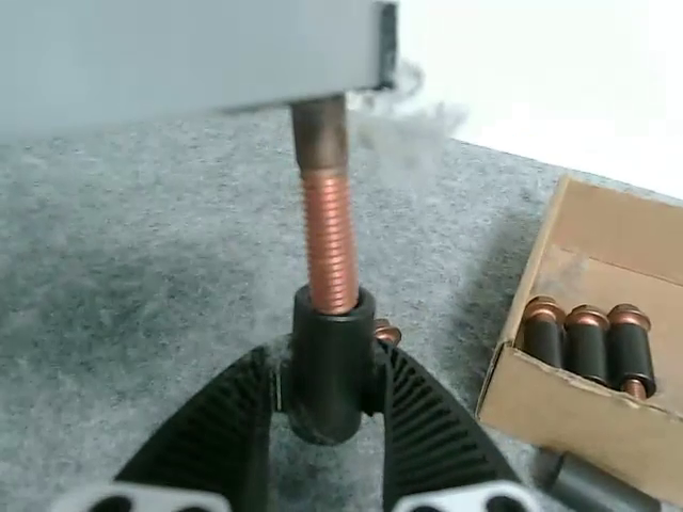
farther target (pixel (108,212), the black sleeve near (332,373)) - Pixel (108,212).
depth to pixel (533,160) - 0.426m.
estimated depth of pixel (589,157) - 0.404m.
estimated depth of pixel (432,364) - 0.229m.
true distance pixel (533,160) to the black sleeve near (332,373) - 0.377m.
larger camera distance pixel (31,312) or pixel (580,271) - Pixel (580,271).
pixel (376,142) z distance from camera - 0.434m.
